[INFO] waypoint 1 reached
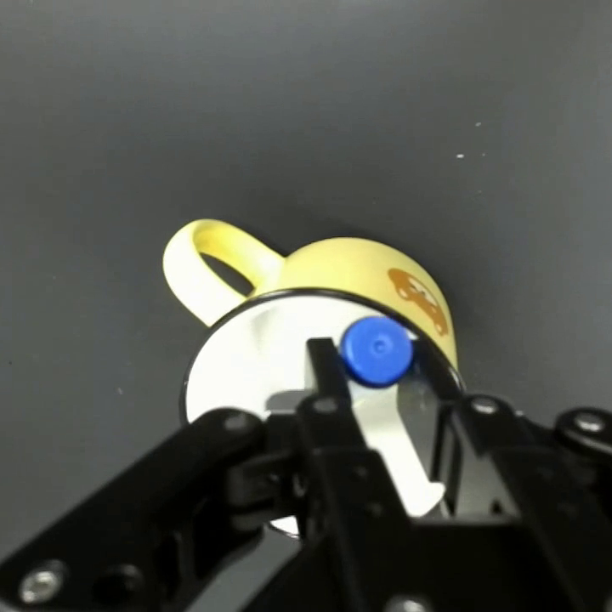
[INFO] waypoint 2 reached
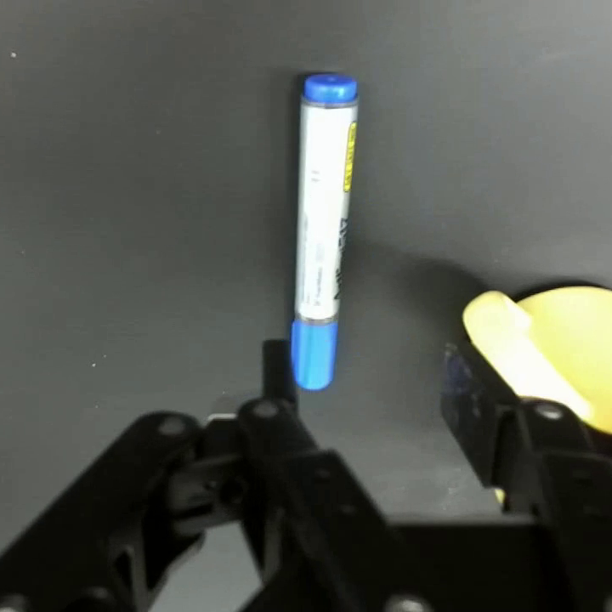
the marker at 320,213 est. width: 2 cm
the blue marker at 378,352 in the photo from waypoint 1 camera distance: 16 cm
